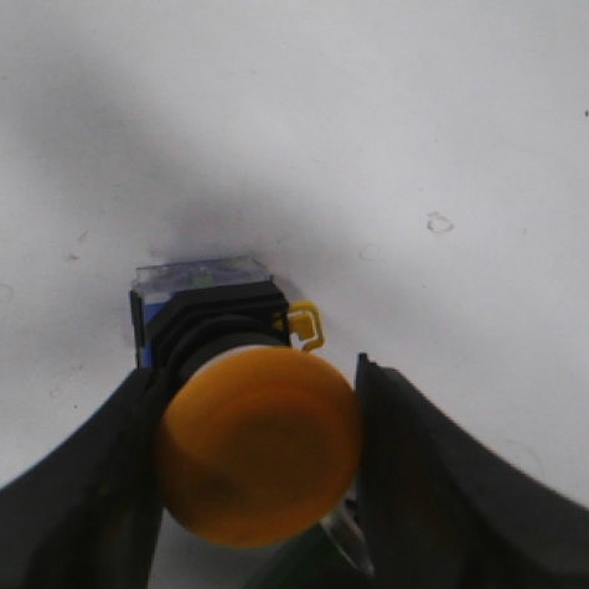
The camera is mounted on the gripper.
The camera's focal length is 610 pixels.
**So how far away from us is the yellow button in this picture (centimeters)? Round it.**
I'd estimate 11 cm.

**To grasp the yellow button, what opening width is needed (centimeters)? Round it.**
It measures about 4 cm.

